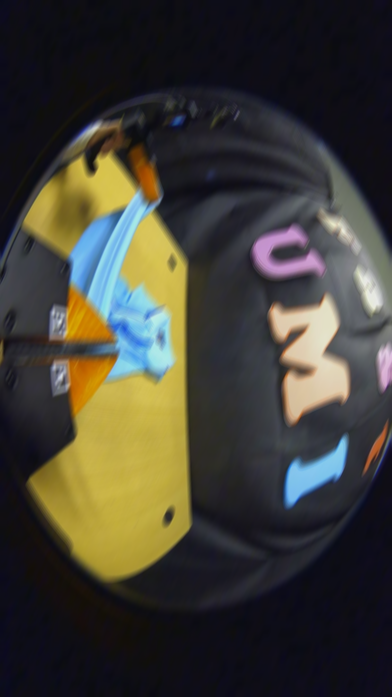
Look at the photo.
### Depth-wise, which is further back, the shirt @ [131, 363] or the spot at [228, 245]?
the spot at [228, 245]

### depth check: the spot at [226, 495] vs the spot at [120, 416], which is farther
the spot at [226, 495]

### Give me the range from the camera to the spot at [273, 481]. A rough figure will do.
340 millimetres

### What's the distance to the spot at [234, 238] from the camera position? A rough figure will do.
603 millimetres

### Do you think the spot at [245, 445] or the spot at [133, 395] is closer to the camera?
the spot at [133, 395]

